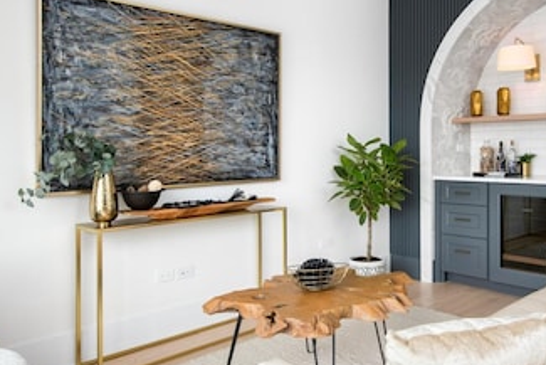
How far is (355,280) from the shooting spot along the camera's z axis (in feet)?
8.87

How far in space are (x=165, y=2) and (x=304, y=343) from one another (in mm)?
2195

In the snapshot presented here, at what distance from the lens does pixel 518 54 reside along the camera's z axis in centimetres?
412

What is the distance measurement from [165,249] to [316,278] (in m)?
1.32

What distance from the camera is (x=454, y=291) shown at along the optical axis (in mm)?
4257

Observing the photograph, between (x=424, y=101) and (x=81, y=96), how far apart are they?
2.71 metres

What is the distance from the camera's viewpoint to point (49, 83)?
3.03m

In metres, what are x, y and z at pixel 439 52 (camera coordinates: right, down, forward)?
(1.39, -1.08, 4.44)

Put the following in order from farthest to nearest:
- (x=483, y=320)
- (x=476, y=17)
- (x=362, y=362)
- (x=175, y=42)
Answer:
(x=476, y=17)
(x=175, y=42)
(x=362, y=362)
(x=483, y=320)

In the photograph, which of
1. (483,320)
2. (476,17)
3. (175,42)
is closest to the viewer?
(483,320)

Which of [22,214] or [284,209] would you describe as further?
[284,209]

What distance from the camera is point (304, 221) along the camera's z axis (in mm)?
4281

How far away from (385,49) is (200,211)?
253 centimetres

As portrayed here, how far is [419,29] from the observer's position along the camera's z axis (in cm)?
461

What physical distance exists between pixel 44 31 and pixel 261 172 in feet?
5.18

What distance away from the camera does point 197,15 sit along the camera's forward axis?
358cm

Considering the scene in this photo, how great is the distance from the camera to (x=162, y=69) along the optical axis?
3.43m

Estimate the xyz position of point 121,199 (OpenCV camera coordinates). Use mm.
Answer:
(-844, 94, 3357)

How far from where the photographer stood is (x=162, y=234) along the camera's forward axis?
138 inches

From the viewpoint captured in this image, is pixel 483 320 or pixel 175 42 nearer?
pixel 483 320

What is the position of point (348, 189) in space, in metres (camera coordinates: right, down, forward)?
(0.60, 0.05, 4.29)

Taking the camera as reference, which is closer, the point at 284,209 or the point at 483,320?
the point at 483,320

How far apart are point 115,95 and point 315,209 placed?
1765 mm
